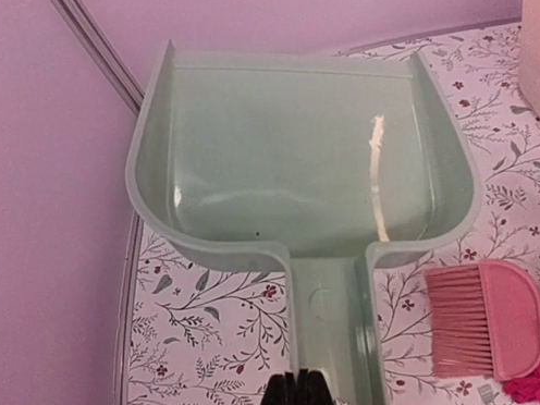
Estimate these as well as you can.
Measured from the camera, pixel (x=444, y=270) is 12.1 inches away.
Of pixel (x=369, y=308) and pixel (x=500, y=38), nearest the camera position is pixel (x=369, y=308).
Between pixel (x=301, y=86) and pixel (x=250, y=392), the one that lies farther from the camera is pixel (x=250, y=392).
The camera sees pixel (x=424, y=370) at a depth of 12.2 inches.
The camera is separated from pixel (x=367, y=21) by 22.5 inches.
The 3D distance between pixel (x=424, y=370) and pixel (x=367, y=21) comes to 21.3 inches.
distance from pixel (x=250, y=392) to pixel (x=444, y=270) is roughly 9.1 inches
